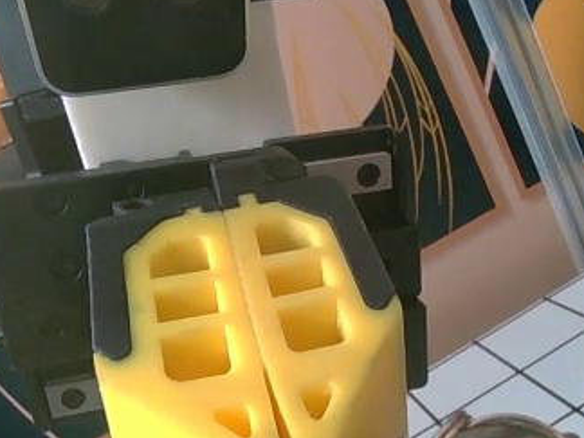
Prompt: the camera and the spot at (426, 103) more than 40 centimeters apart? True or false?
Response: true

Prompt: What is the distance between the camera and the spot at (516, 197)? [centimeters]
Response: 88.2 centimeters

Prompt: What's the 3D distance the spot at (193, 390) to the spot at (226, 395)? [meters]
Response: 0.005 meters

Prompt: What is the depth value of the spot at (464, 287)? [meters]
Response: 0.883 meters

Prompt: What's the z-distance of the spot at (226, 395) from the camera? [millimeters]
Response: 103 millimeters

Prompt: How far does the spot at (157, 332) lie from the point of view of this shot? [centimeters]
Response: 11.3 centimeters

